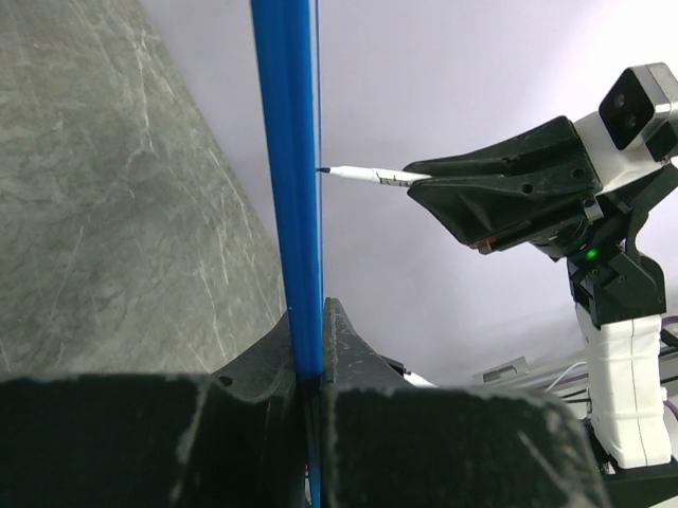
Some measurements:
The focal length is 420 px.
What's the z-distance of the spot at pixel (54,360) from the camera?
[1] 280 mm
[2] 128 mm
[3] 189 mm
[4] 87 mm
1
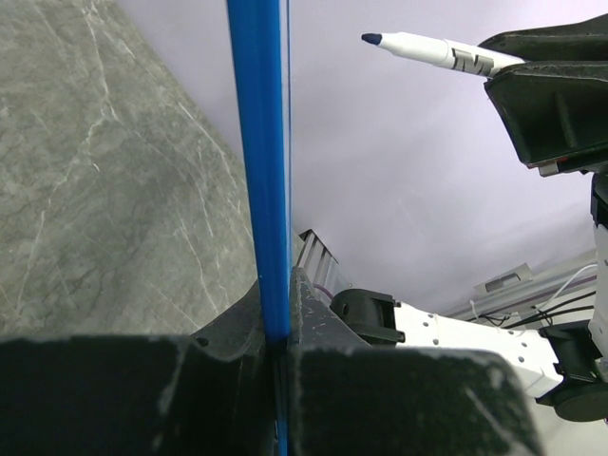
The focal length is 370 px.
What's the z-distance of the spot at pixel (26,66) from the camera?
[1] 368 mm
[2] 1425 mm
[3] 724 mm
1
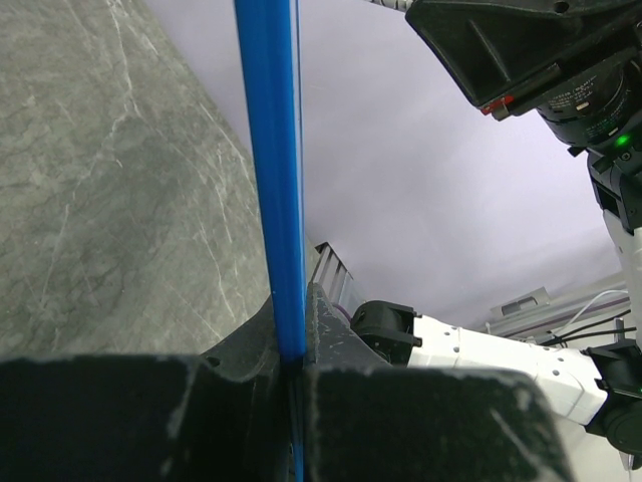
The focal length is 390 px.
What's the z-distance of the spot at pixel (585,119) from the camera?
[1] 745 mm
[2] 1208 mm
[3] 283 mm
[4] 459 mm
3
